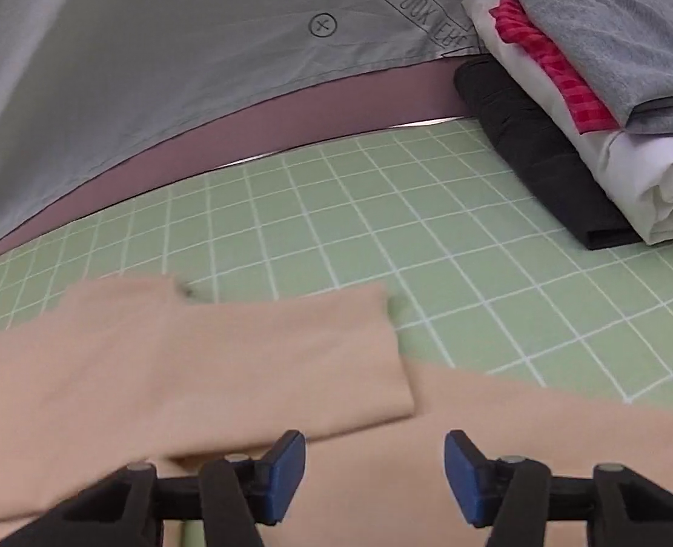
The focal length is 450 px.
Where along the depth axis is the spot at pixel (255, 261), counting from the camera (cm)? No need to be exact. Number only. 31
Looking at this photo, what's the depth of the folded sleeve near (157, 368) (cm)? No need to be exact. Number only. 24
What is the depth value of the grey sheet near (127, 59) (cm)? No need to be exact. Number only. 37
